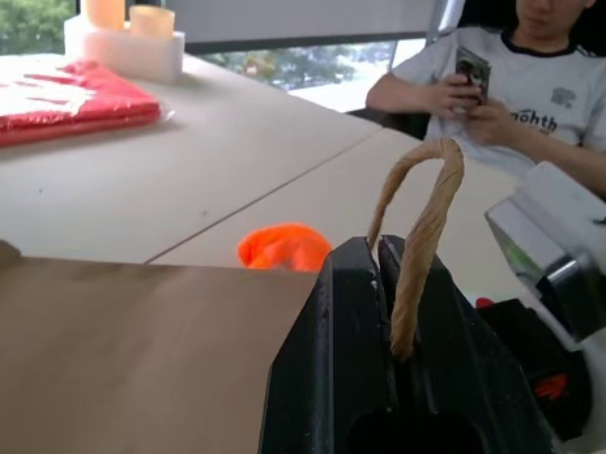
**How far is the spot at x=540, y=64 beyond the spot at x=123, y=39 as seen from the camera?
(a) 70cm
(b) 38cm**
(b) 38cm

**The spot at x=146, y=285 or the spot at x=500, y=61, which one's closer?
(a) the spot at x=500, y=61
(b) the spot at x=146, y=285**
(b) the spot at x=146, y=285

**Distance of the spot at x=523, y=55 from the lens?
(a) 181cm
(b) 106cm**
(b) 106cm

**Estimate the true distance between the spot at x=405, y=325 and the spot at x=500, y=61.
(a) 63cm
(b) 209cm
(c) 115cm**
(c) 115cm

